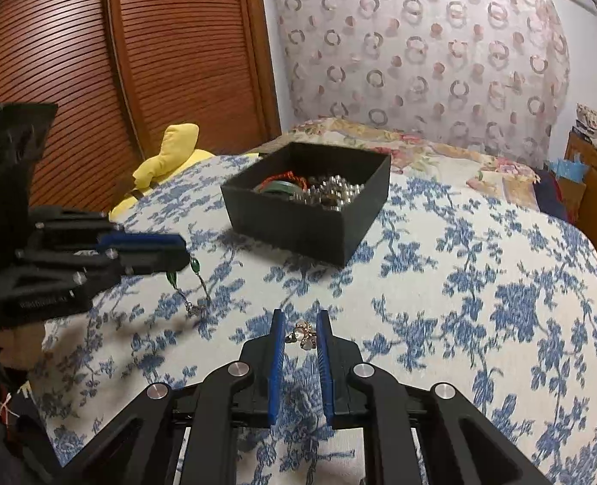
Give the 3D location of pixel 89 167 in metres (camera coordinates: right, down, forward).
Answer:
(-0.690, -0.258, 0.647)

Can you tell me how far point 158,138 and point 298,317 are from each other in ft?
3.068

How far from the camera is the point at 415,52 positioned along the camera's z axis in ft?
4.567

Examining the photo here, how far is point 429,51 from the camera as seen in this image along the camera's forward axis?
4.380ft

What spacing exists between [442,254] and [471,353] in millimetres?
100

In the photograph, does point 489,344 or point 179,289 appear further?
point 179,289

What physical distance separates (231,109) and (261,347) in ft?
4.119

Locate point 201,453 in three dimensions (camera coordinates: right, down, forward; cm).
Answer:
(-2.3, 4.8, 4.4)

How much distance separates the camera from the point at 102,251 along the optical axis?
12.4 centimetres

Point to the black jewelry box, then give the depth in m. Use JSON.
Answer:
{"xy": [302, 221], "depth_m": 0.208}

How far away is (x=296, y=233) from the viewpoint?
0.727ft

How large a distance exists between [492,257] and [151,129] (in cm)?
102.0

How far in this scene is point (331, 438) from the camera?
117mm

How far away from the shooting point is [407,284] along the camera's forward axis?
195 millimetres

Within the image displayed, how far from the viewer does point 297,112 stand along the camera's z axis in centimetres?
218.4

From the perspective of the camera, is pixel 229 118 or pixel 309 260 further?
pixel 229 118

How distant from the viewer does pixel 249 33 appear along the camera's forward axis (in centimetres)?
99.7

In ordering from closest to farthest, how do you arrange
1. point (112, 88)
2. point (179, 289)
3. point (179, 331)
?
point (179, 331) → point (179, 289) → point (112, 88)
